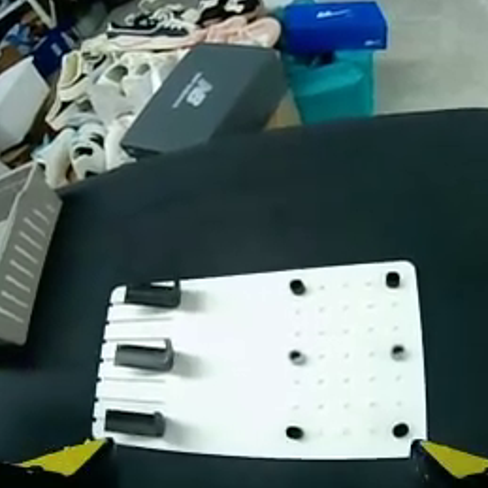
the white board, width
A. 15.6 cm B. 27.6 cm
A. 15.6 cm

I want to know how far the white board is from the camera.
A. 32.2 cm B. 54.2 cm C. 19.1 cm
A. 32.2 cm

